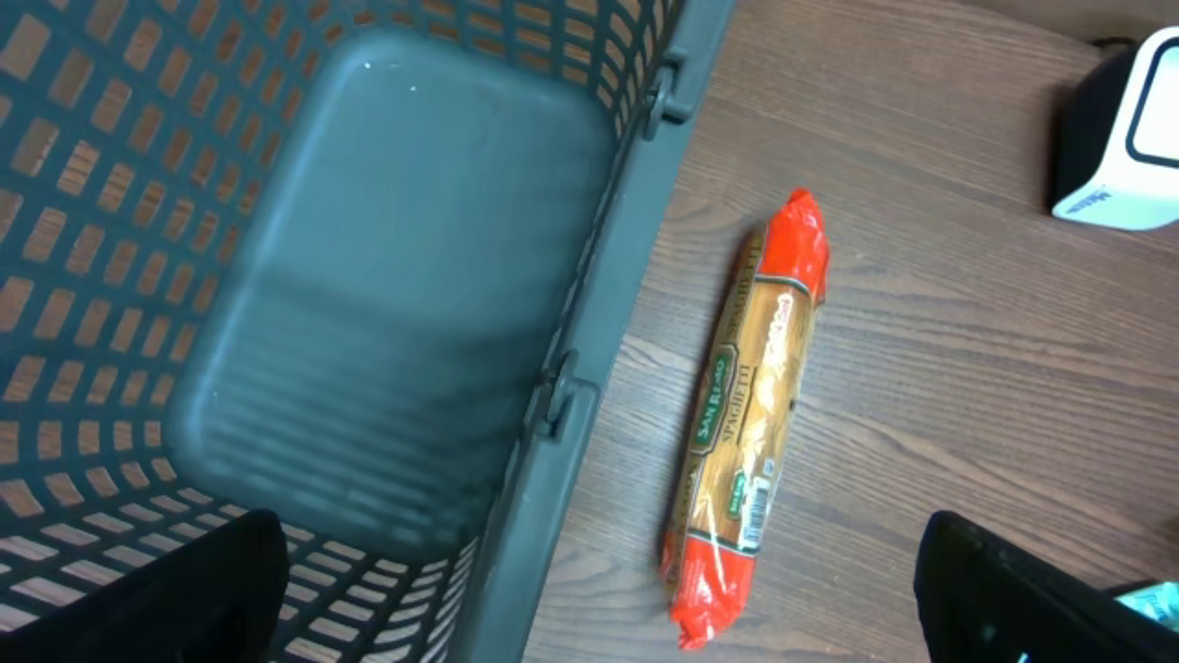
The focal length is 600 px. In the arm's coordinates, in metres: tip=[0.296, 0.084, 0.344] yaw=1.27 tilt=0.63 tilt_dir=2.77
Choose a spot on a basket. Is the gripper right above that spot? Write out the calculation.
Basket: pixel (338, 190)
Going straight down, the gripper lands at: (566, 459)
Gap right in the image: about -0.173 m
Gap up in the image: about 0.192 m
Image right, in the arm's axes = (cos(yaw), sin(yaw)) = (cos(1.27), sin(1.27)) = (0.296, 0.955)
Image up, in the arm's axes = (-sin(yaw), cos(yaw)) = (-0.955, 0.296)
Move = gap right * image right + gap up * image up = -0.173 * (0.296, 0.955) + 0.192 * (-0.955, 0.296) = (-0.235, -0.108) m
New position = tip + move = (0.296, 0.084) + (-0.235, -0.108) = (0.061, -0.024) m
Distance to move = sqrt((-0.235)^2 + (-0.108)^2) = 0.259 m
Lined up (within 0.02 m)? 0.259 >= 0.02, so no
